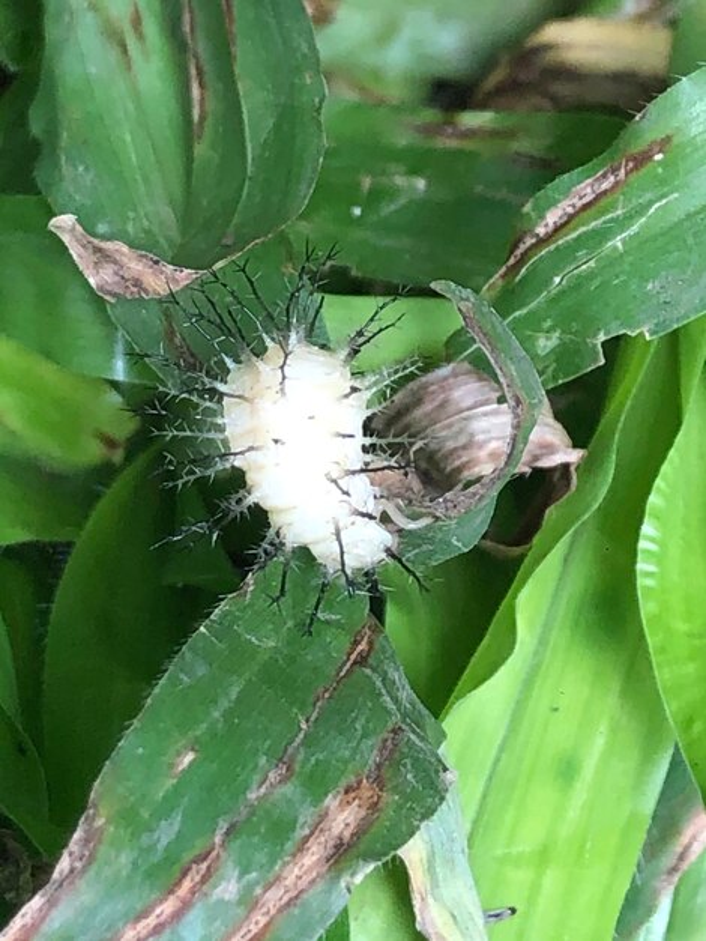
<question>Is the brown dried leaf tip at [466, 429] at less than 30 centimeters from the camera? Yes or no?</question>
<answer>yes</answer>
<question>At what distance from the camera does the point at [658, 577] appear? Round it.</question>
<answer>~17 centimeters</answer>
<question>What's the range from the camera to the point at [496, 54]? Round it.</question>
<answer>~19 centimeters</answer>
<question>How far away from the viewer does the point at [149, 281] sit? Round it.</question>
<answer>~17 centimeters</answer>
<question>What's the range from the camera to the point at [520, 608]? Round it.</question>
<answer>~17 centimeters</answer>
